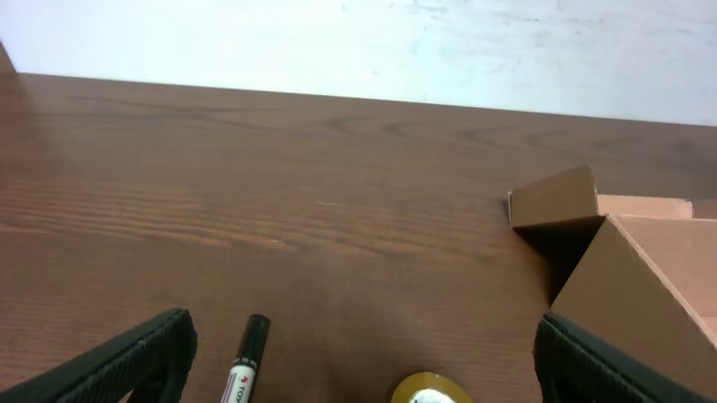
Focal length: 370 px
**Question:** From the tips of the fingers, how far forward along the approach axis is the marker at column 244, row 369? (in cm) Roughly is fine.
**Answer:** Looks like 9cm.

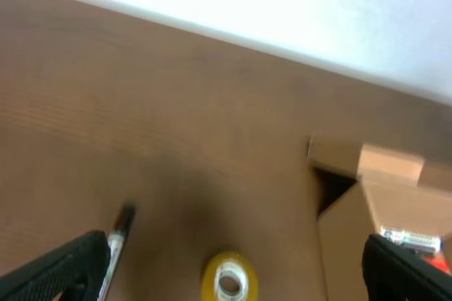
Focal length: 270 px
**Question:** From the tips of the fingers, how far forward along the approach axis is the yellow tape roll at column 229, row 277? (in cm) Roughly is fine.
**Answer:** Looks like 12cm.

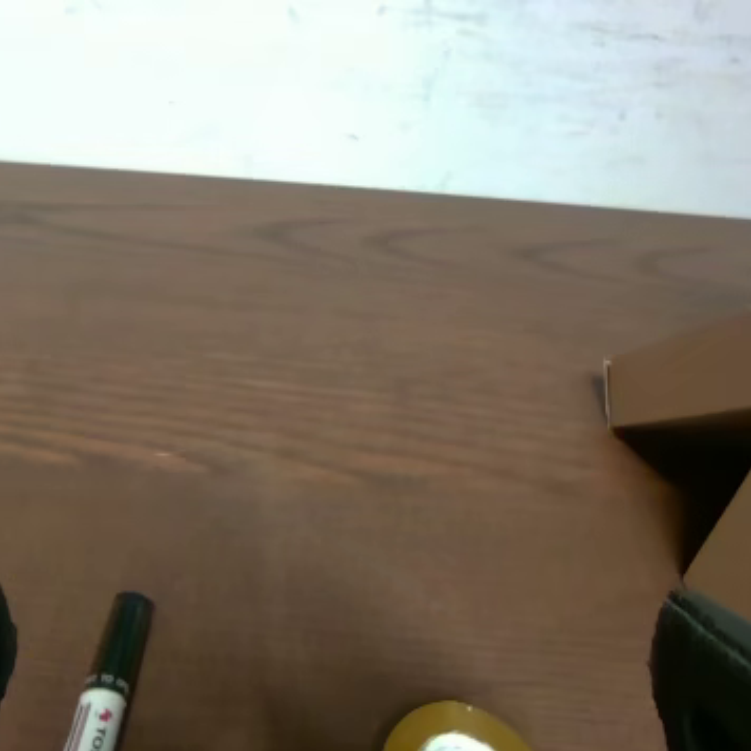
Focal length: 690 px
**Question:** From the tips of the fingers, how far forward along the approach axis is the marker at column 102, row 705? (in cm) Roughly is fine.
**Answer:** Looks like 8cm.

